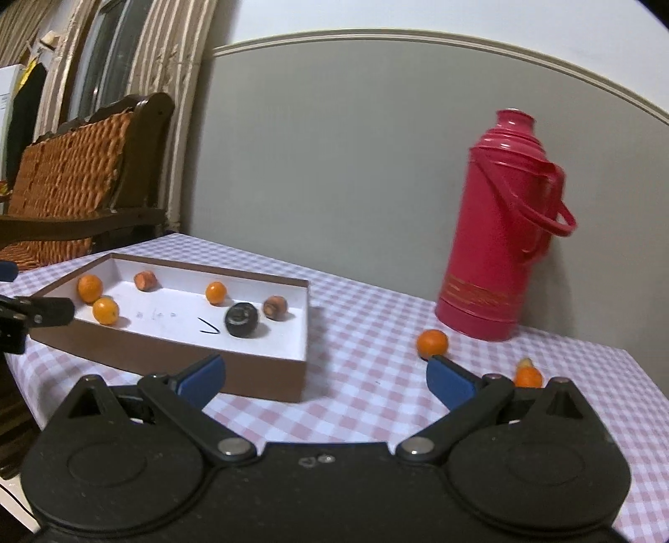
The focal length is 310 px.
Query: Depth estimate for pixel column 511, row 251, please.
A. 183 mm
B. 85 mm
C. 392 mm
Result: C.
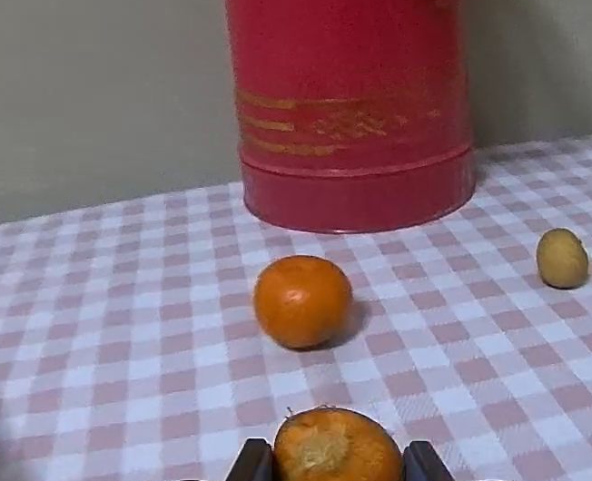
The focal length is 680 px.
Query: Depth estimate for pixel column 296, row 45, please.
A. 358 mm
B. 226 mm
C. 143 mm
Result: A.
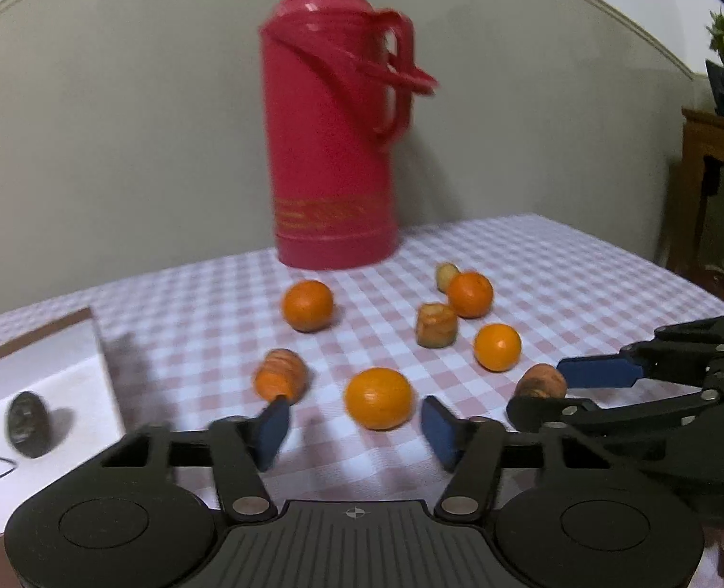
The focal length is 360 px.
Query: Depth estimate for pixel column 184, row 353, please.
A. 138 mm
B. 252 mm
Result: B.
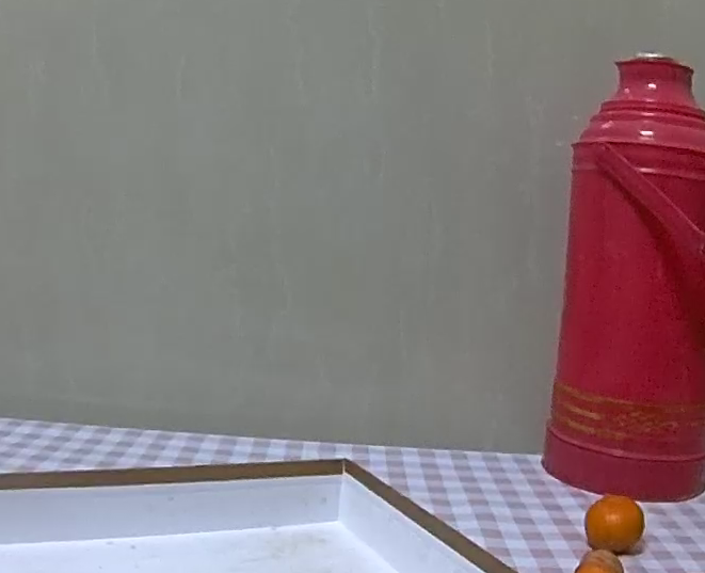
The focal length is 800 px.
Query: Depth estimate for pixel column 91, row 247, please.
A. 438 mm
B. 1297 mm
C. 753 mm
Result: C.
